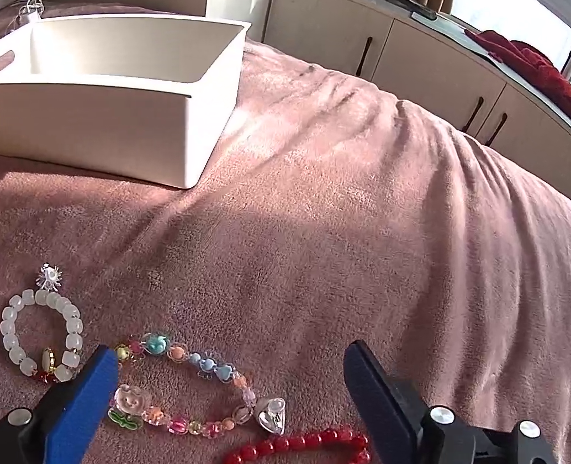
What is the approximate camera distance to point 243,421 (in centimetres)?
16.4

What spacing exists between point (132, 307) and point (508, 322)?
11.50 inches

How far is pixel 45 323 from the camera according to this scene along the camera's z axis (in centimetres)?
16.5

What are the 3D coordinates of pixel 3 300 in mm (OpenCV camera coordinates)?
(-186, 44, 165)

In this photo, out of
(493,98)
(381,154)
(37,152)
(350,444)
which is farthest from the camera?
(493,98)

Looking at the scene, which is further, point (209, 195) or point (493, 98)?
point (493, 98)

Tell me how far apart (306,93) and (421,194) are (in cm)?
19.3

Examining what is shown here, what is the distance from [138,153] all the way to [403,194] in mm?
238

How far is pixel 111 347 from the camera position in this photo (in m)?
0.17

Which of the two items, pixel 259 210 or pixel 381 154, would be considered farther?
pixel 381 154

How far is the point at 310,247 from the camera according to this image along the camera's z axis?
0.804 ft

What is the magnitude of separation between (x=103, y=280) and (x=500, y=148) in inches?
41.28

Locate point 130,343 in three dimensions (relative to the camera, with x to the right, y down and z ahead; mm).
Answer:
(-86, 63, 170)

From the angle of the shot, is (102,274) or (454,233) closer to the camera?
(102,274)

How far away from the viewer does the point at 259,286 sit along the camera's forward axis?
0.21 metres

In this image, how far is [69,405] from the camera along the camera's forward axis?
6.4 centimetres

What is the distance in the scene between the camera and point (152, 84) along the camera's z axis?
19.0 centimetres

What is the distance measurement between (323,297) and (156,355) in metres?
0.11

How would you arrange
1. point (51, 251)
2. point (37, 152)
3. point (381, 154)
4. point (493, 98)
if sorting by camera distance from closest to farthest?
point (51, 251), point (37, 152), point (381, 154), point (493, 98)

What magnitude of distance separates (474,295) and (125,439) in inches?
10.39

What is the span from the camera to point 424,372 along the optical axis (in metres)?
0.19

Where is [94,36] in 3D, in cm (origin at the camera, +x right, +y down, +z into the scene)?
(-21.1, -23.6, 30.4)

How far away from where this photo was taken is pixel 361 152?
34.6 cm
